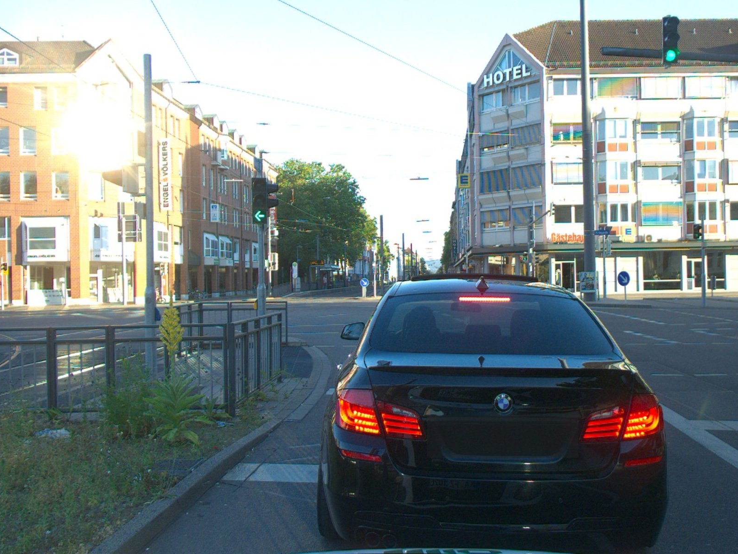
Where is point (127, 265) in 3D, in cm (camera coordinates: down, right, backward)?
(-98, -2135, -6694)

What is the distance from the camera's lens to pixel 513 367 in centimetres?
340

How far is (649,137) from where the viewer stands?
61856mm

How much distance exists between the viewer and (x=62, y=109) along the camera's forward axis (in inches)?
2286

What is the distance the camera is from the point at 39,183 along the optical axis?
5777cm

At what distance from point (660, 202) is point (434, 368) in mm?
57341

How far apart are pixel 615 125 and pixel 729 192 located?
10155 mm

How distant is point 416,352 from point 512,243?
5566cm

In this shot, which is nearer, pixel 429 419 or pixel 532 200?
pixel 429 419

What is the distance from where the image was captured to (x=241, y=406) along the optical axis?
27.8 feet

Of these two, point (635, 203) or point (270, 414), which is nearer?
point (270, 414)

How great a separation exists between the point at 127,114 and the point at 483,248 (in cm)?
3040

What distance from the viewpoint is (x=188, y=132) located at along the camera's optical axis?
75.3 meters

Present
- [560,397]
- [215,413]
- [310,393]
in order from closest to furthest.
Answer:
[560,397]
[215,413]
[310,393]

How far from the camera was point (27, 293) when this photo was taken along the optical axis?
5795cm

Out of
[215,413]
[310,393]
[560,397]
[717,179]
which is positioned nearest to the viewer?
[560,397]

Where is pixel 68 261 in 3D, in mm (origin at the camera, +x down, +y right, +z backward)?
(-1099, -22901, -57964)

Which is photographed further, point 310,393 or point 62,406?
point 310,393

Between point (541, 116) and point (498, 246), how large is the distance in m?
10.2

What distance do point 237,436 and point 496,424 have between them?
4184mm

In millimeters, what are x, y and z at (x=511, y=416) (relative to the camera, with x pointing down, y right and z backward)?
(594, 636, -3308)

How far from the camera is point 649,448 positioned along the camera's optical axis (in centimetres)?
326

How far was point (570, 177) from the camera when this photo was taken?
5598 cm
